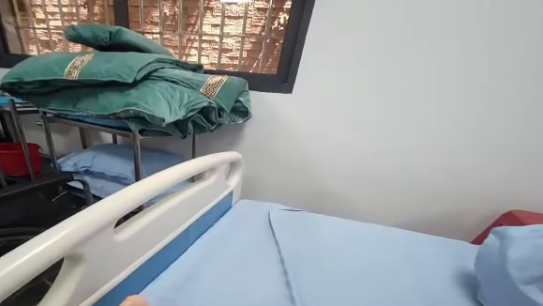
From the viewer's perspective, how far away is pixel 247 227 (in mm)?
813

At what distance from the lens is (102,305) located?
14.68 inches

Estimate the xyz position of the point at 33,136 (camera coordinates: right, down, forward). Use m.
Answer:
(-1.699, -0.161, 1.931)

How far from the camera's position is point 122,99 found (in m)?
0.940

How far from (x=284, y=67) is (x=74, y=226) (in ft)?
4.038

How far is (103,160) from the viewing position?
1346mm

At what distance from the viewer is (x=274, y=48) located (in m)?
2.195

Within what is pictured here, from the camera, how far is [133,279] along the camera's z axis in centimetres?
44.5

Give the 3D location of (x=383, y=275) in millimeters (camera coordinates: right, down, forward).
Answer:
(263, 382, 668)

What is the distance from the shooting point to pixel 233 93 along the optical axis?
47.50 inches

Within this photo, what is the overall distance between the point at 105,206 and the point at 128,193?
52 mm

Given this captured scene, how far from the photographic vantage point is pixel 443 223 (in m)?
1.317

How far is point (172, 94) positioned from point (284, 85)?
533 millimetres

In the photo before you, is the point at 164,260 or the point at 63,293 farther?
the point at 164,260

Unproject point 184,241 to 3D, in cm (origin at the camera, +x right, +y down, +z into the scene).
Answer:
(-20.4, 27.1, 62.2)

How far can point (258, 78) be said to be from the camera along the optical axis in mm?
1428

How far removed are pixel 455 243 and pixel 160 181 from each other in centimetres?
91.1

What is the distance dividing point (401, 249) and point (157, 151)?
3.786 feet

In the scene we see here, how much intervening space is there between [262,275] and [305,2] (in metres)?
1.254
